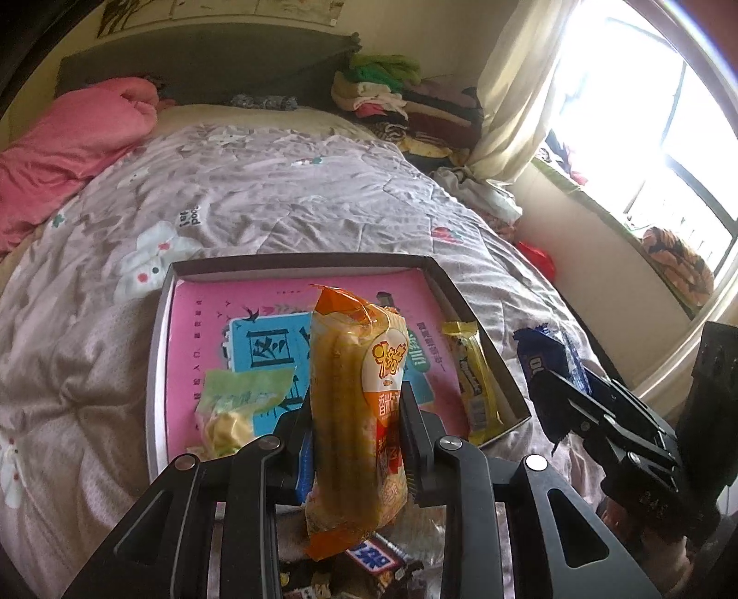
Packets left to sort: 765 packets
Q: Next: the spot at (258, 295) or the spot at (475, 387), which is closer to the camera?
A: the spot at (475, 387)
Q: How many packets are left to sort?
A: There are 765 packets left to sort.
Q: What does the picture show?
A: Black grippers hold packaged items over a bed with a shallow, pink-lined box on it, beside a bright window and a stack of folded cloth.
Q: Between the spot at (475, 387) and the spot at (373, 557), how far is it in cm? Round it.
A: 16 centimetres
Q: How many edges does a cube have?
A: A cube has 12 edges.
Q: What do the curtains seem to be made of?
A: They seem to be made of fabric.
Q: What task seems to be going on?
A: Grippers seem to be moving packaged snacks into or out of a shallow box on a bed.
